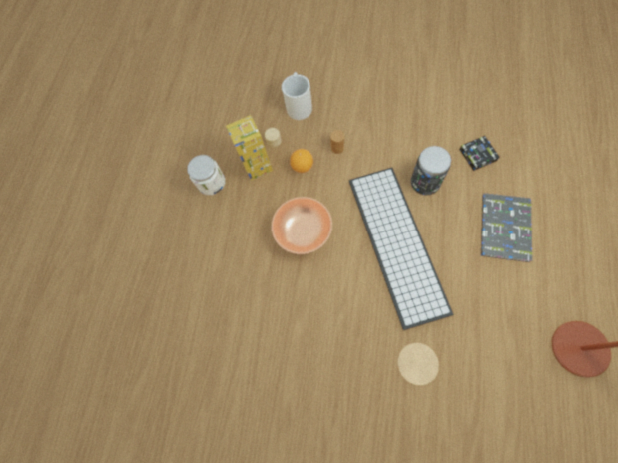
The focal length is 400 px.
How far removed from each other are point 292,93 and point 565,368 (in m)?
1.023

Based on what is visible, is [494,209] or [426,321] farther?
[494,209]

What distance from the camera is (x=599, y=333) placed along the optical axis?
93.2 cm

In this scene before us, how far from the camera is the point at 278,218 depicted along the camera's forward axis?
1076mm

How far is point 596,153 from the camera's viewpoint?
110.3 cm

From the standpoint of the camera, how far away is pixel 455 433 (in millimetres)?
898

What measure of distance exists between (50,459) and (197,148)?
885 millimetres

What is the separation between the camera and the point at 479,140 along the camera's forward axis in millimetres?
1118

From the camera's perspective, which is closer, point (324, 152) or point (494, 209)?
point (494, 209)

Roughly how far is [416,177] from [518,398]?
0.577 metres

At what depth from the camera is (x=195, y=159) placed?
1088mm

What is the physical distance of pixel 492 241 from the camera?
1026mm

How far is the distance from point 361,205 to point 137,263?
2.104ft

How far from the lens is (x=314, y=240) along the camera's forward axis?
1.074 meters

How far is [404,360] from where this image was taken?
0.955m

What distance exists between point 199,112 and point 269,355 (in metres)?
0.780

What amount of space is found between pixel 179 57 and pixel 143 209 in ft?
1.833

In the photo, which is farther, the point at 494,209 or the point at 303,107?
the point at 303,107

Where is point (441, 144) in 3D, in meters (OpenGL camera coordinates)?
(0.384, 0.253, -1.151)

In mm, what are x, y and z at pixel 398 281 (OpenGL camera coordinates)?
(228, -128, -1008)

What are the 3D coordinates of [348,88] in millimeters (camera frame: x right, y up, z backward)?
(125, 449, -1245)
